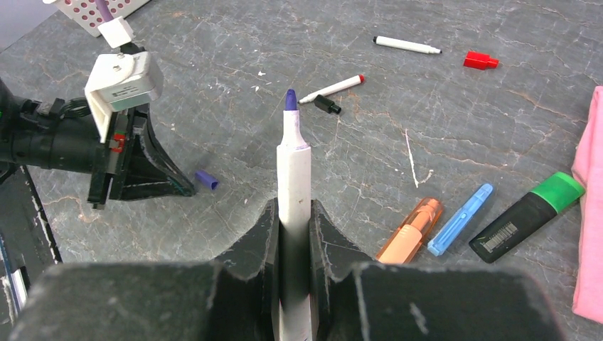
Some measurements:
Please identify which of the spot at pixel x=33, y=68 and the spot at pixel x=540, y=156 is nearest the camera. the spot at pixel x=540, y=156
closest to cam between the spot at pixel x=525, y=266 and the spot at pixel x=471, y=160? the spot at pixel x=525, y=266
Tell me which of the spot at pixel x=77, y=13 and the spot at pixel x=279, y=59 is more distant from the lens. the spot at pixel x=77, y=13
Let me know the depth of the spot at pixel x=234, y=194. around 36.1 cm
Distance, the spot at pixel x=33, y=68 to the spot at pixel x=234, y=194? around 51.5 cm
